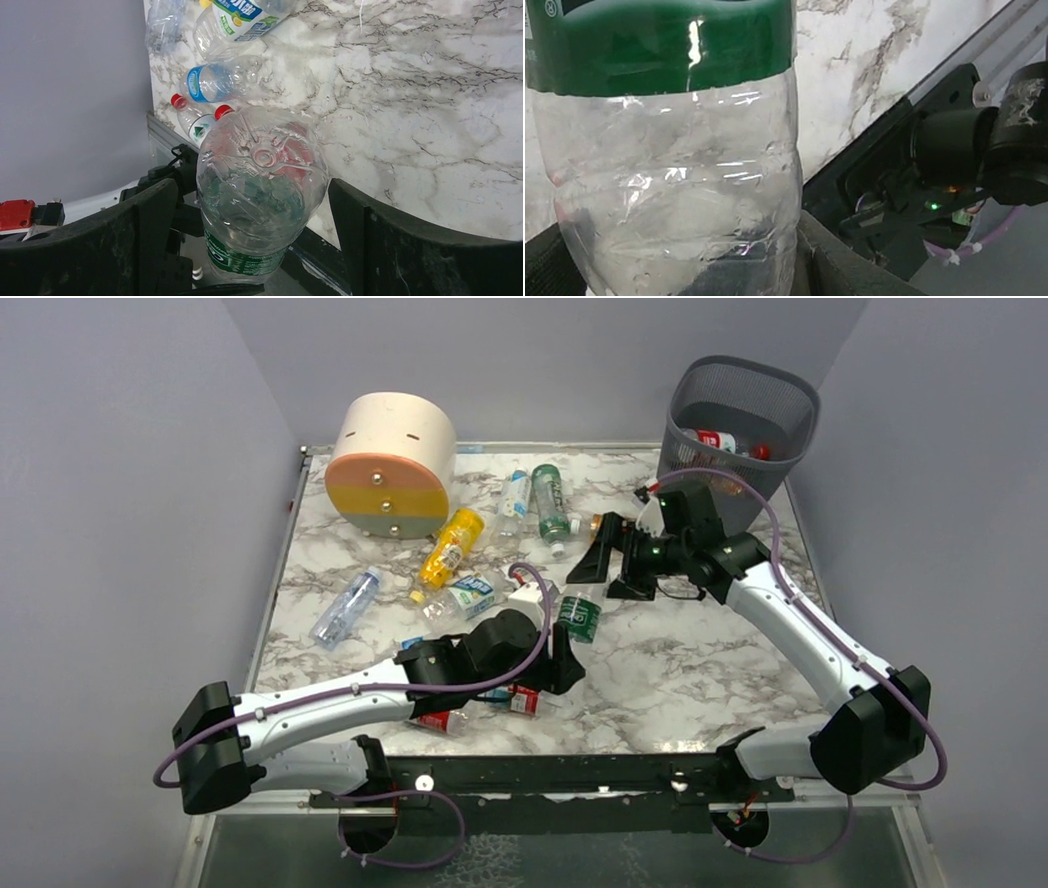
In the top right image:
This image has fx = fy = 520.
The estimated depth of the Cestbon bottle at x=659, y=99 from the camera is 0.088 metres.
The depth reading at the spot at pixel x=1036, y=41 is 0.588 metres.
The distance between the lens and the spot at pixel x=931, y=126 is 0.436 metres.
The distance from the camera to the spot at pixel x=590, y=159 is 0.093 metres.
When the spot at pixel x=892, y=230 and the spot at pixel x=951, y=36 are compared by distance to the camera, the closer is the spot at pixel x=892, y=230.
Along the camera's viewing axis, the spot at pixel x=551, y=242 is 0.107 metres out.
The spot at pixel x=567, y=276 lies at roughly 0.115 metres from the camera.
